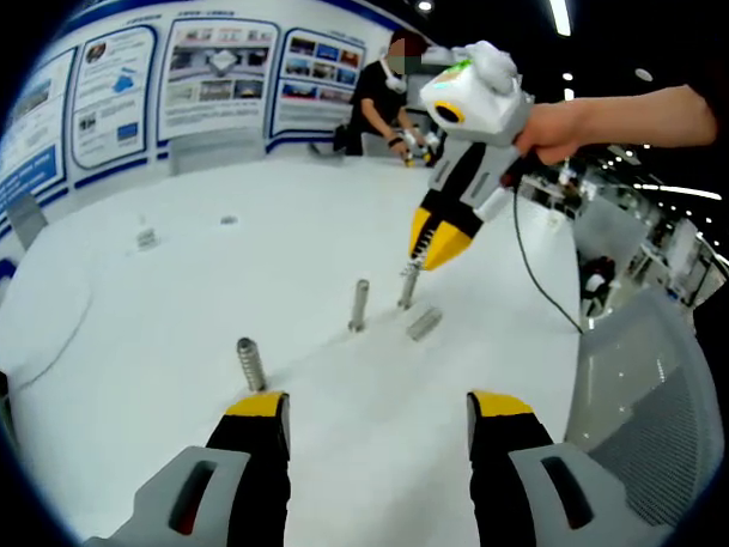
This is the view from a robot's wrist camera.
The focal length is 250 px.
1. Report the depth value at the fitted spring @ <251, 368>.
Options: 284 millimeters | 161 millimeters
161 millimeters
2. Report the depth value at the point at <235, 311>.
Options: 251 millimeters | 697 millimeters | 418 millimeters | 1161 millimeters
251 millimeters
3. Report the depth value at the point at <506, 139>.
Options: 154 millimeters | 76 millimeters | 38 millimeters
154 millimeters
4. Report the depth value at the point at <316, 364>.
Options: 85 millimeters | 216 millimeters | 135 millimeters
216 millimeters
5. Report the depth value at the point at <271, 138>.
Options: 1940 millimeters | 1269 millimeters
1940 millimeters
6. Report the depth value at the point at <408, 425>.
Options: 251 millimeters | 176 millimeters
176 millimeters
